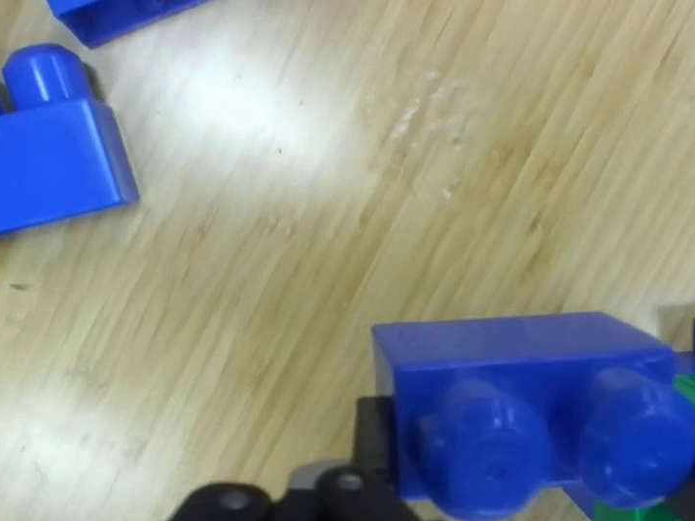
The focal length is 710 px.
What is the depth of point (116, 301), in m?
0.293
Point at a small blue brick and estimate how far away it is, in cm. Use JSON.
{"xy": [538, 404], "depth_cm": 14.9}
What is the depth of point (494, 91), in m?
0.294
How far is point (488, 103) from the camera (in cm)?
29.5
